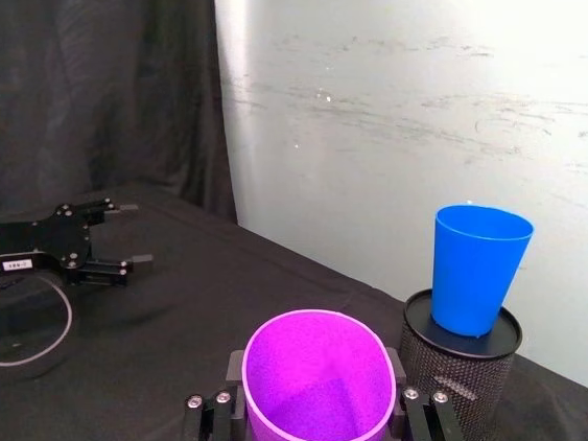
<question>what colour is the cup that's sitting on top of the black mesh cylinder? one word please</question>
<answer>blue</answer>
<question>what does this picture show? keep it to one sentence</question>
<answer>it shows a gripper holding a purple cup near a blue cup on a black mesh cylinder, with a second robot gripper off to the left.</answer>
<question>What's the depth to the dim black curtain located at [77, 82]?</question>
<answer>About 74 cm.</answer>
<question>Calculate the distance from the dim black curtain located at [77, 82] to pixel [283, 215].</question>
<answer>About 54 cm.</answer>
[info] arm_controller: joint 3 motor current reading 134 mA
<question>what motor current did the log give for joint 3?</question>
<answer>the log gave 134 mA for joint 3.</answer>
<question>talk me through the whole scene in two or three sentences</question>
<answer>a bright purple cup is held between the gripper's fingers at the bottom of the view, and a blue cup stands on a black mesh cylinder to the right. another black robot gripper reaches in from the left over a surface covered in dark cloth. behind it all there's a black curtain and a scuffed white panel.</answer>
